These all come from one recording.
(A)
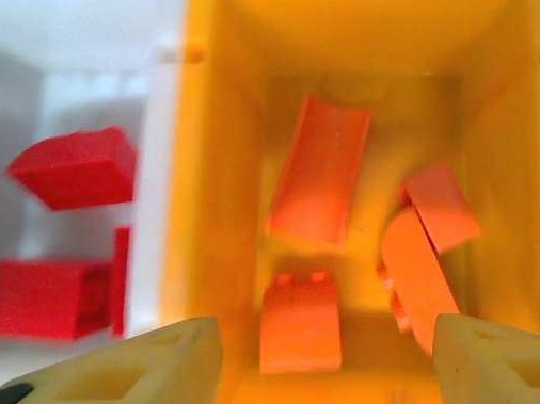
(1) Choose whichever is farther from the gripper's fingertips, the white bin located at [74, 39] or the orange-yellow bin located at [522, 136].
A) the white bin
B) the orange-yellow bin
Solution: A
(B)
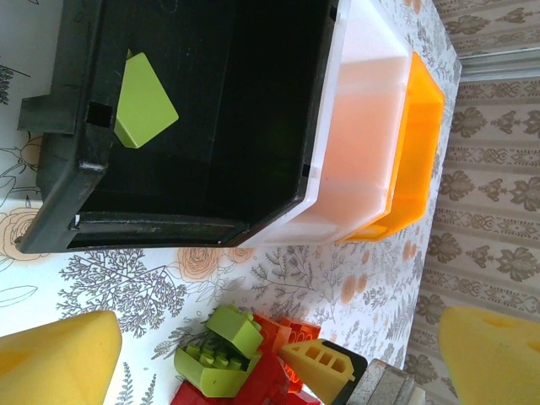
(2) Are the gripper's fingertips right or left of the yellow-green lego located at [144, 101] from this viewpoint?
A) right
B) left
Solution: A
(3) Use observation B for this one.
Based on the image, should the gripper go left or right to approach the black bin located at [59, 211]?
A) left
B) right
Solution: A
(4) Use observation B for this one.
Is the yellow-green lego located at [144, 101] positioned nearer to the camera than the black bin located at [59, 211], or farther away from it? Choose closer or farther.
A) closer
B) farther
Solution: B
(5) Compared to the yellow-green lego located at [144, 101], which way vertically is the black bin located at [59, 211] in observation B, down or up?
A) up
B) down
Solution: B
